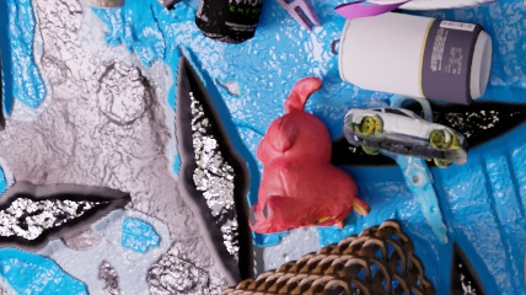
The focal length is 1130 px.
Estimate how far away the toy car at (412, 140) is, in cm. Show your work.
Opposite edges: (343, 123), (465, 146)
Real size across the line of sight ≈ 10.1 cm
Size in the image = sqrt((465 - 343)^2 + (146 - 123)^2) = 124 px
Depth = focal length * real size / size in the image = 1130 * 10.1 / 124 = 92.0 cm
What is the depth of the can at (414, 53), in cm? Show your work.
Opposite edges: (334, 44), (491, 67)
Real size across the line of sight ≈ 12.8 cm
Size in the image = sqrt((491 - 334)^2 + (67 - 44)^2) = 159 px
Depth = focal length * real size / size in the image = 1130 * 12.8 / 159 = 91.0 cm
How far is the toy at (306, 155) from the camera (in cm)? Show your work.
Opposite edges: (307, 76), (307, 227)
Real size across the line of sight ≈ 12.7 cm
Size in the image = 227 - 76 = 151 px
Depth = focal length * real size / size in the image = 1130 * 12.7 / 151 = 95.0 cm
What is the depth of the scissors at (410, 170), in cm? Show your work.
Opposite edges: (418, 98), (440, 243)
Real size across the line of sight ≈ 12.3 cm
Size in the image = sqrt((440 - 418)^2 + (243 - 98)^2) = 147 px
Depth = focal length * real size / size in the image = 1130 * 12.3 / 147 = 94.6 cm
